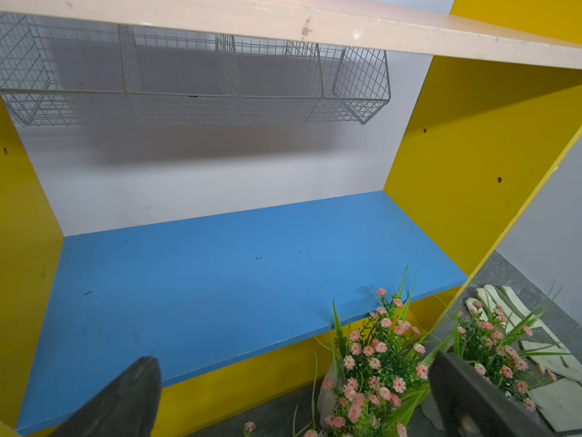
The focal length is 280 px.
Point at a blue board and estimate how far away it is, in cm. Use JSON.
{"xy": [205, 292], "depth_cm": 31.8}
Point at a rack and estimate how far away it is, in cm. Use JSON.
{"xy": [75, 72], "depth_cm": 40.7}
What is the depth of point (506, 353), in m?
0.309
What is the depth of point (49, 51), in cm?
38.1
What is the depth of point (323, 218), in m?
0.443
